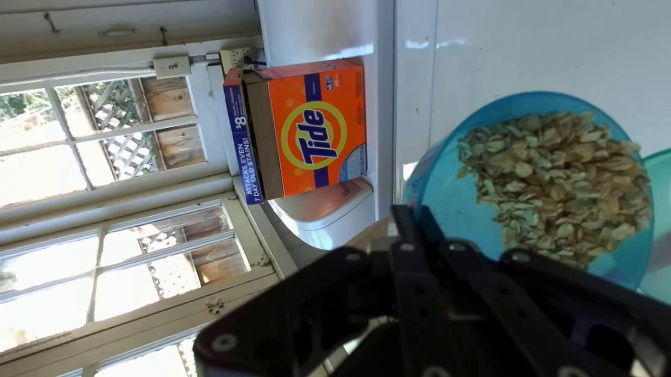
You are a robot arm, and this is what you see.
Depth of the spot at 154,319 from the viewer? Answer: around 0.967 meters
Depth to the spot at 242,29, please. Answer: around 1.373 meters
Tell me which of the spot at 47,177 and the spot at 399,23 sits nearer to the lens. Answer: the spot at 399,23
Quick one: depth of the spot at 583,254? Answer: around 0.175 meters
The spot at 466,164 is how far from the camera? Answer: around 0.183 meters
Estimate the distance from the camera to the spot at 325,139. Answer: around 0.723 meters
